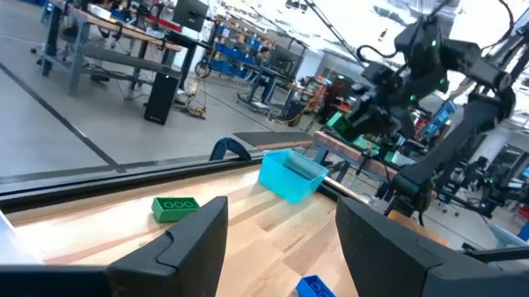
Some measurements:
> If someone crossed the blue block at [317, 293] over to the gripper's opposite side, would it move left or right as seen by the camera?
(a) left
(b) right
(a)
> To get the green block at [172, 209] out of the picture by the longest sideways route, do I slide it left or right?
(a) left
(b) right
(b)
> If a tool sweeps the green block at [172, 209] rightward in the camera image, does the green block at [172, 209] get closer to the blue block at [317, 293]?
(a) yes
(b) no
(a)
